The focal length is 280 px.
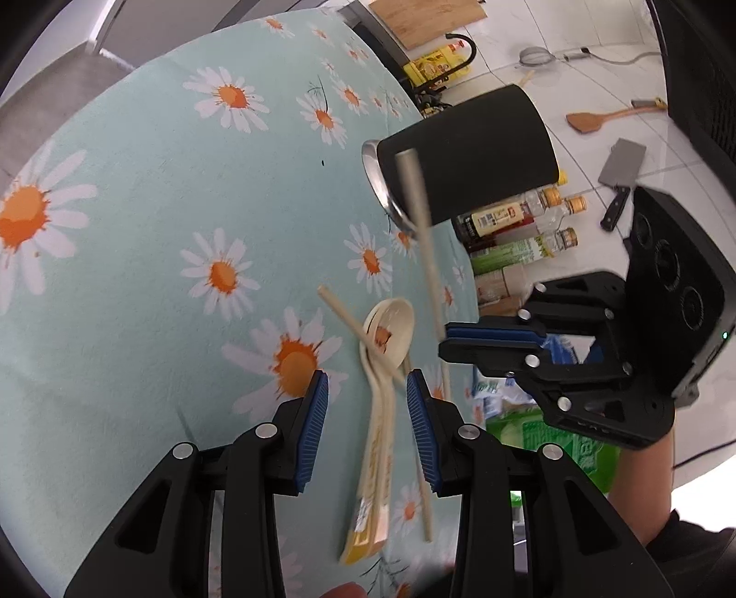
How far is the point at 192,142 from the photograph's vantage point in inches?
3.84

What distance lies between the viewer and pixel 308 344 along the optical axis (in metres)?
0.134

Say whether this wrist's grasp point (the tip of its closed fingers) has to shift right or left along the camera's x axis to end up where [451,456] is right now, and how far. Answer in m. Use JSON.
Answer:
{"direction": "right", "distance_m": 0.024}

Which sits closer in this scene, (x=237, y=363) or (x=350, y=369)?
(x=237, y=363)

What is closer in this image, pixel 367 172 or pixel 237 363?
pixel 237 363

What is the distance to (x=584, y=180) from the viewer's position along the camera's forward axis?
17.00 inches

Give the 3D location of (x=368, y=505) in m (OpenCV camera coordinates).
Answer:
(-0.001, 0.102, 0.121)

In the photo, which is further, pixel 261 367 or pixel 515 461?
pixel 261 367

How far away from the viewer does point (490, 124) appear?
0.182 m

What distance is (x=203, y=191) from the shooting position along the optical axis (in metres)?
0.101

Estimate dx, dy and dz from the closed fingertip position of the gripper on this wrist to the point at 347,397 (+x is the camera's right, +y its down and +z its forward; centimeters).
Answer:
(-1.1, 1.3, 1.6)

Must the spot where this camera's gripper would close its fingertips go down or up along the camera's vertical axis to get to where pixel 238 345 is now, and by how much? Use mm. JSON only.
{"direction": "up", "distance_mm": 20}

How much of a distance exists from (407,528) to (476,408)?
0.678 feet

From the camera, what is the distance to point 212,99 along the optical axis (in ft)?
0.353

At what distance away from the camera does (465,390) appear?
30.6 centimetres

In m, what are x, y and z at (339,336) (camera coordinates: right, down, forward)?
(-0.016, 0.016, 0.153)

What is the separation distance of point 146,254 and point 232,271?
0.038 metres

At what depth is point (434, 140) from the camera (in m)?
0.210

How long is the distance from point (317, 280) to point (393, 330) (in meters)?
0.058

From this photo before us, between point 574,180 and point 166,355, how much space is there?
0.695 meters

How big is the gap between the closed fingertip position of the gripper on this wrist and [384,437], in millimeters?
39

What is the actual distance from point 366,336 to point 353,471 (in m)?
0.076

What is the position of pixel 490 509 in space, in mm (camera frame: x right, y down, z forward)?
(27, 46, 48)

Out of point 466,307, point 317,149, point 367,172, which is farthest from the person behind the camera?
point 466,307

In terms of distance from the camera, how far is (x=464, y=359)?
0.145 metres

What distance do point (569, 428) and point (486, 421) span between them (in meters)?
0.279

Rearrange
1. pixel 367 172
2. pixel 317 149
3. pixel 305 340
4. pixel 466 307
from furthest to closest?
pixel 466 307 > pixel 367 172 > pixel 317 149 > pixel 305 340
